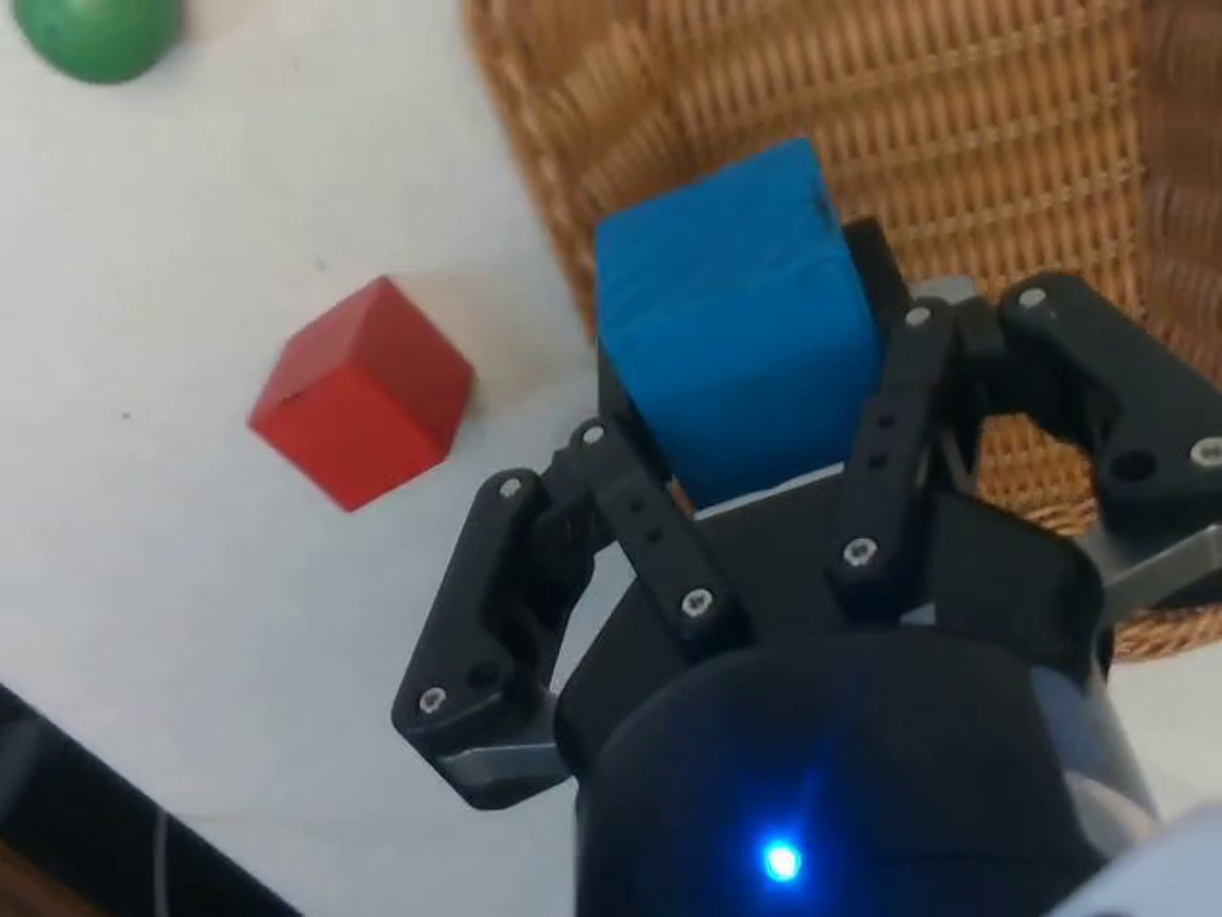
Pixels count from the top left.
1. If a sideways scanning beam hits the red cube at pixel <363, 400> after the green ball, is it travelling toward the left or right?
Right.
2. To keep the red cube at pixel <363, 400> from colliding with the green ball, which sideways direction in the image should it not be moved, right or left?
Left.
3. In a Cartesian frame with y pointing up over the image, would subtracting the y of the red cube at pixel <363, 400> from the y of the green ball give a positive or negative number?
Positive.
